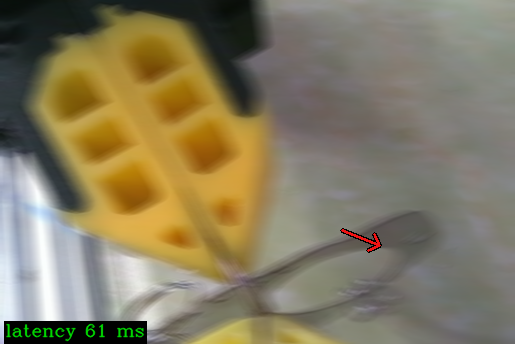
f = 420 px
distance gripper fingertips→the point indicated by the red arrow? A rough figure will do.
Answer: 21cm.
